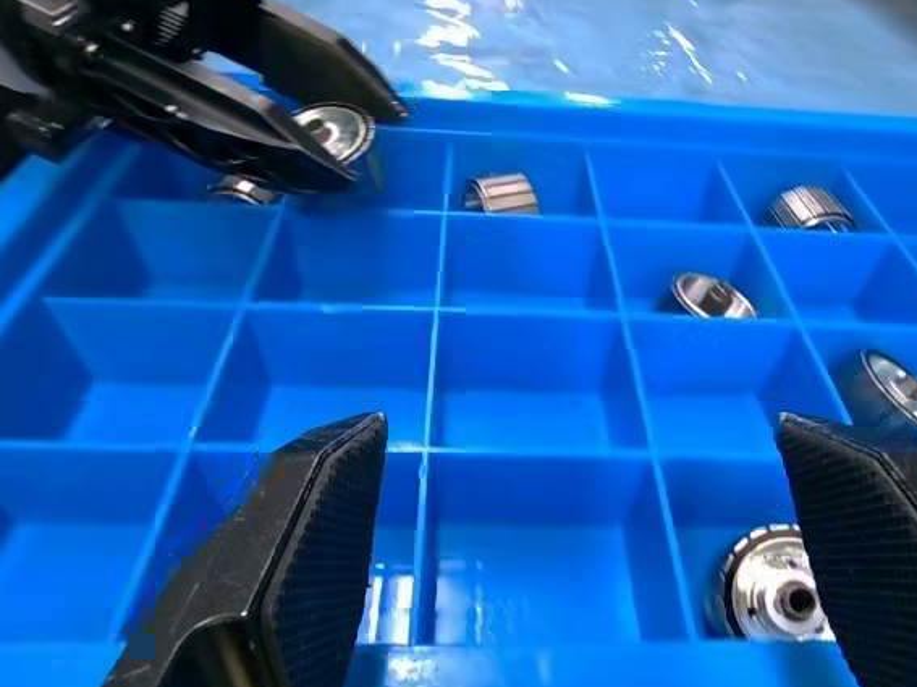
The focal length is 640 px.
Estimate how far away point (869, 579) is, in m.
0.076
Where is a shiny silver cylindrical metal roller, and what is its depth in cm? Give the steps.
Location: (802, 206)
Endpoints: (772, 204), (847, 211)
Size in pixels = √((847 − 772)² + (211 − 204)²) = 75 px
Real size ≈ 2.7 cm
Distance from the camera = focal length × real size ÷ size in pixels = 640 × 2.7 ÷ 75 = 23.0 cm
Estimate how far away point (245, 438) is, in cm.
17.3
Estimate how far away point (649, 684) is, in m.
0.098
